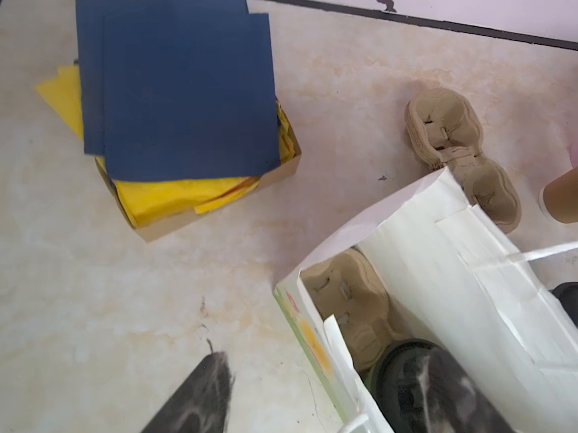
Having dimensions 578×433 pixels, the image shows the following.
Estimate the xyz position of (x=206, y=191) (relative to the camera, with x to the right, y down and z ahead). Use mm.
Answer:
(-97, -31, 422)

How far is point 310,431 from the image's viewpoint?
403 mm

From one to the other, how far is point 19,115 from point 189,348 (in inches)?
13.31

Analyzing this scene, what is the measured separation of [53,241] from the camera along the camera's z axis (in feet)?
1.364

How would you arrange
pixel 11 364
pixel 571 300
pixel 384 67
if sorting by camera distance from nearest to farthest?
pixel 571 300
pixel 11 364
pixel 384 67

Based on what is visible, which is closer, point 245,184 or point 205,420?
point 205,420

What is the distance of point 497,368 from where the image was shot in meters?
0.273

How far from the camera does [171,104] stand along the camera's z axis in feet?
1.352

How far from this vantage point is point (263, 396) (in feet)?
1.328

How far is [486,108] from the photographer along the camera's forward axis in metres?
0.553

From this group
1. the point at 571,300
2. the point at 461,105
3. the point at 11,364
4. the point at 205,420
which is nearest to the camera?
the point at 205,420

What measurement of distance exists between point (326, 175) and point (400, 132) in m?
0.147

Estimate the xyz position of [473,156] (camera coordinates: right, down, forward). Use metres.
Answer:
(0.261, -0.079, 0.444)

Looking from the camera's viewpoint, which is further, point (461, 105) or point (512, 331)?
point (461, 105)

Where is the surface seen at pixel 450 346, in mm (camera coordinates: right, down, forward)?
(157, 116, 323)

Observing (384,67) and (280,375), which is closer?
(280,375)

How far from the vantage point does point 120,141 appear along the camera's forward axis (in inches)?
15.53

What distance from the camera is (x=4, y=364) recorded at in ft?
1.262

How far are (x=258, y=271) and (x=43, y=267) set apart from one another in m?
0.232

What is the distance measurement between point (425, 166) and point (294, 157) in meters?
0.215

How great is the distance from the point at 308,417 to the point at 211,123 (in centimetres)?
34.0

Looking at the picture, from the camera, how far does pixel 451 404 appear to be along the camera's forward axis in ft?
0.256

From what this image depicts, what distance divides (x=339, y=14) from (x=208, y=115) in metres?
0.319
